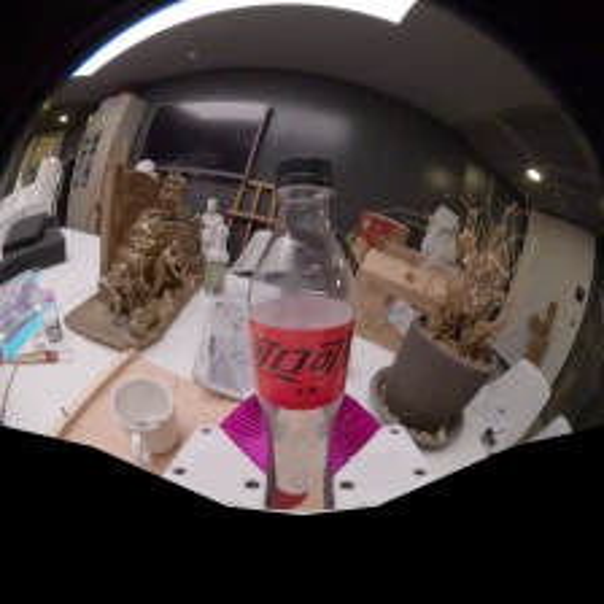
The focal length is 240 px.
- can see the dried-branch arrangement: True
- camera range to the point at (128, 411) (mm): 234
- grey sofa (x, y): Not in view
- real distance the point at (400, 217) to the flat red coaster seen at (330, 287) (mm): Not in view
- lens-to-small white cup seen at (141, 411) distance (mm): 261
